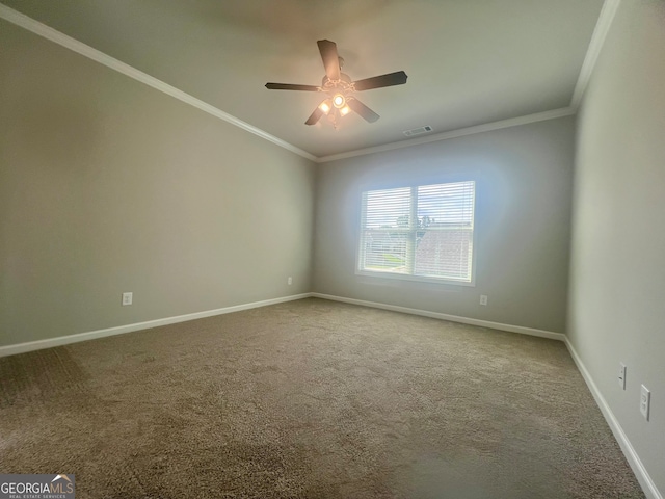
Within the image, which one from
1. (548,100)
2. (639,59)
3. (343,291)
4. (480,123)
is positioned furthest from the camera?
(343,291)

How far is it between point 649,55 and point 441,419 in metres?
2.07

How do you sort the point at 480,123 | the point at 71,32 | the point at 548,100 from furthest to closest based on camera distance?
the point at 480,123, the point at 548,100, the point at 71,32

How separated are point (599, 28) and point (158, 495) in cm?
365

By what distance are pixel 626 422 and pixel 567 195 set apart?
249cm

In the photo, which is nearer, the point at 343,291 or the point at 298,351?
the point at 298,351

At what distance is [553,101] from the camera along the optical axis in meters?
2.78

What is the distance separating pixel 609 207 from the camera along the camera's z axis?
66.1 inches

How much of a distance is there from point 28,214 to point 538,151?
507 centimetres

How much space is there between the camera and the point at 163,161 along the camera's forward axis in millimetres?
2842

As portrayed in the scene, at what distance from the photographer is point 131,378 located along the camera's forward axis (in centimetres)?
173

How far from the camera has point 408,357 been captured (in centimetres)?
229

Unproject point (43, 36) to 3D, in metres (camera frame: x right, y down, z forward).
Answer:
(-2.35, -1.72, 2.07)

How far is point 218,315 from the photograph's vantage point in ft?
11.1

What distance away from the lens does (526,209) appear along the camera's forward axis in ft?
10.2

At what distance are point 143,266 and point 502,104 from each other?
433 cm

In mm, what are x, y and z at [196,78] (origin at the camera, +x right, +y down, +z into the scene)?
(-1398, -1762, 2637)

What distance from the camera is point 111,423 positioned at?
1.29 meters

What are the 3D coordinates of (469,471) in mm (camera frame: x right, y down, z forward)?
(583, 947, 1092)

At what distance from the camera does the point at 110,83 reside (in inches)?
96.3

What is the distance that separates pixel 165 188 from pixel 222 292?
1460mm

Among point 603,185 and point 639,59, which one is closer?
point 639,59
